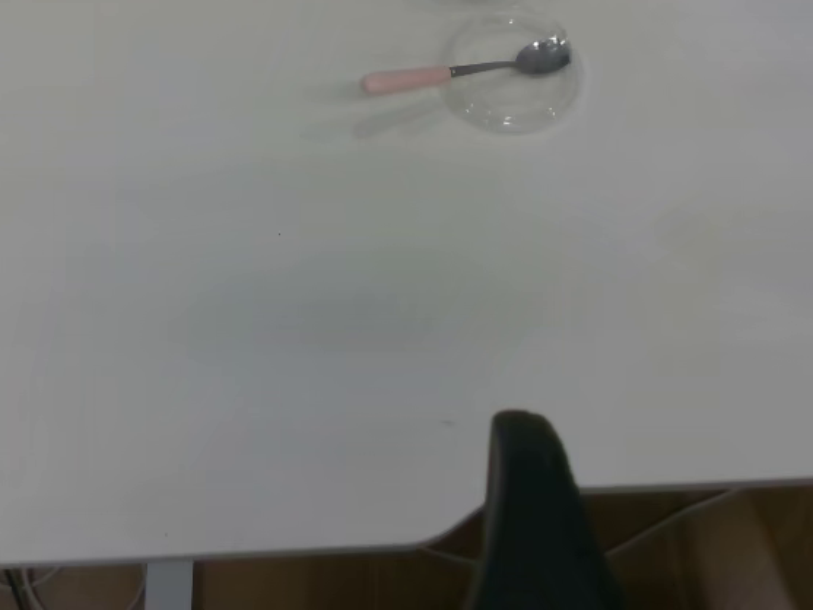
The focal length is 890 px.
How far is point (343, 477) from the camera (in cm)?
46.2
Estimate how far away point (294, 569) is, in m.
1.17
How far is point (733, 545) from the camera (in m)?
1.18
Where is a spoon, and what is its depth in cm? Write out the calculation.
Location: (545, 56)
Opposite edges: (367, 92), (570, 51)
Size in pixels = sqrt((570 - 367)**2 + (92 - 51)**2) = 207 px
True size ~ 13.1 cm
Distance from the camera = focal length * true size / size in pixels = 890 * 13.1 / 207 = 56.3 cm
